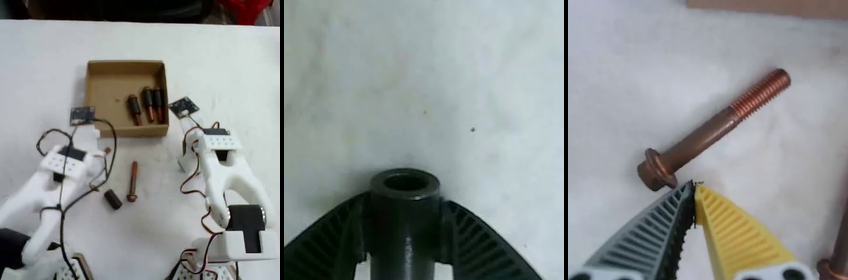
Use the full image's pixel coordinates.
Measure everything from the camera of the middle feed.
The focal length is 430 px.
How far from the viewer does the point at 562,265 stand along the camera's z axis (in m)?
0.13

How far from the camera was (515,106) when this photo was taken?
113 mm

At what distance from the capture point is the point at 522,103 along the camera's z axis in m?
0.11

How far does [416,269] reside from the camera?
11.3cm

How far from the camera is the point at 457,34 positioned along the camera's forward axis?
0.11 meters

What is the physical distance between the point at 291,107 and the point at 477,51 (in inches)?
1.97

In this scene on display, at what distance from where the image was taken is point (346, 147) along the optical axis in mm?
116

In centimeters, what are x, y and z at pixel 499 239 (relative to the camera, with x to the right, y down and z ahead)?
(1.8, 2.4, 10.3)

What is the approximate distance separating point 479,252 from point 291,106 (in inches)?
2.36

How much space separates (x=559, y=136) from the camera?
116mm

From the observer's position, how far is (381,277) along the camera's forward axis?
114mm

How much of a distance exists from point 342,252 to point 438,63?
52 mm

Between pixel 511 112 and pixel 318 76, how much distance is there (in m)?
0.05

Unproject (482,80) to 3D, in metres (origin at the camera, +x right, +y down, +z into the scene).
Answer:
(0.015, -0.015, 0.111)
